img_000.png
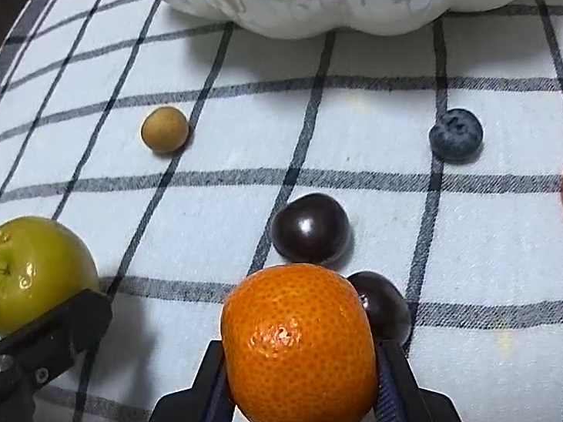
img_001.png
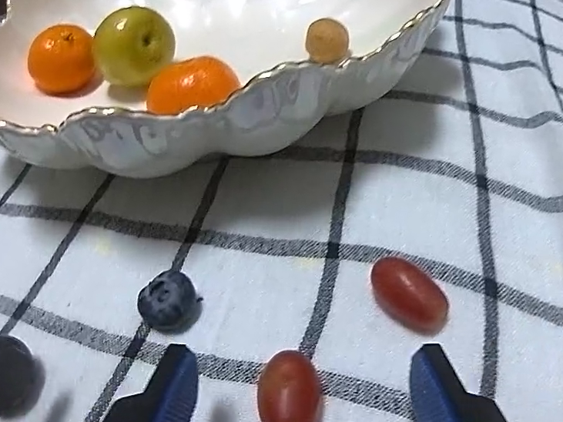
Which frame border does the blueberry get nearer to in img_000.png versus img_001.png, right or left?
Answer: right
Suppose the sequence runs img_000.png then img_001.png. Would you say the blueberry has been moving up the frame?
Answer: no
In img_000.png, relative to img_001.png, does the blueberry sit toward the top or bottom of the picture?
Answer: top
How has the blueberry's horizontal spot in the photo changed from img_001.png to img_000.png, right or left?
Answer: right
